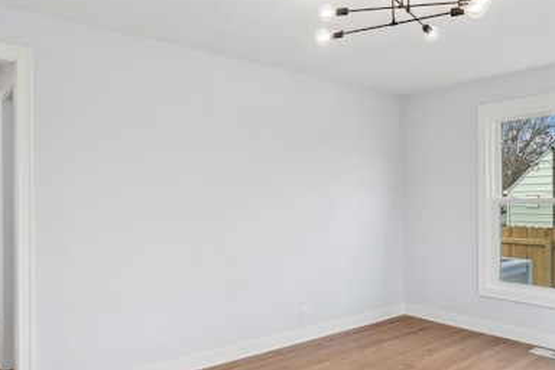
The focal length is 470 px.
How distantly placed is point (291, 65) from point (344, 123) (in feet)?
3.06

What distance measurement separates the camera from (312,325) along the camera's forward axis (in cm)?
446

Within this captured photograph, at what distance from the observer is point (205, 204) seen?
378 centimetres

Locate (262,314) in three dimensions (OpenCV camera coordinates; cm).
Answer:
(-13, 113, 411)

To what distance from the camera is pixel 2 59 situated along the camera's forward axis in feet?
9.77

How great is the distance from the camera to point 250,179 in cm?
405

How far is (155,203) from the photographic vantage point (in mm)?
3524

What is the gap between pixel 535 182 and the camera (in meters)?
4.35

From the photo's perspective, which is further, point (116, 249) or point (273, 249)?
point (273, 249)

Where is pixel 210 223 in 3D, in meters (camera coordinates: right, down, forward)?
(-0.53, 0.31, 3.80)

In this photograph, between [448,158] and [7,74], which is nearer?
[7,74]

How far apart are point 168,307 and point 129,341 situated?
36 centimetres

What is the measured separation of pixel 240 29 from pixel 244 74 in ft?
2.43

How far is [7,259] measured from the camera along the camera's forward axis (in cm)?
368

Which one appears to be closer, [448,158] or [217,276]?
[217,276]

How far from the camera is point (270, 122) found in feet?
13.8

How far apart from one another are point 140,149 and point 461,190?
3.17 metres

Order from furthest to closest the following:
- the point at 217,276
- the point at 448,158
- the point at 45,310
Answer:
the point at 448,158, the point at 217,276, the point at 45,310

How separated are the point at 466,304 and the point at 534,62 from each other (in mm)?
2388

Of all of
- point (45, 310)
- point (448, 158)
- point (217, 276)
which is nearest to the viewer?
point (45, 310)

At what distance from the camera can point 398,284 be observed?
5267 mm

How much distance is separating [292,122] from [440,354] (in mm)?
2408

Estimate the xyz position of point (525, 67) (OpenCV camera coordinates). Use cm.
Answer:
(221, -105, 415)
